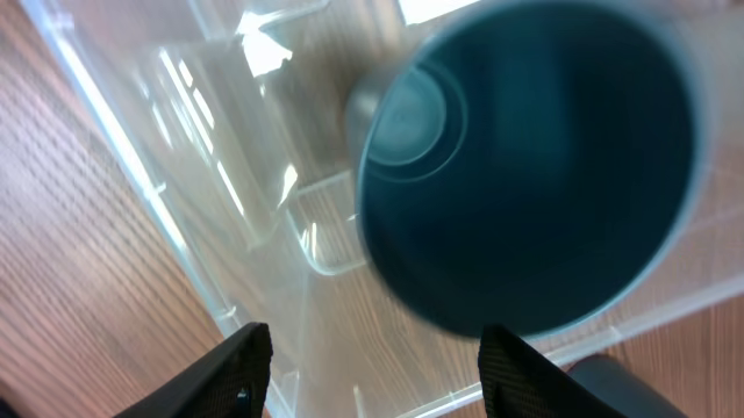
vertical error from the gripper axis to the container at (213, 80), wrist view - 0.046 m up
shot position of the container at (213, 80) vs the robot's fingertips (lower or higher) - higher
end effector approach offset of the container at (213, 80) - 0.173 m
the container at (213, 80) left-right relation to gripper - left
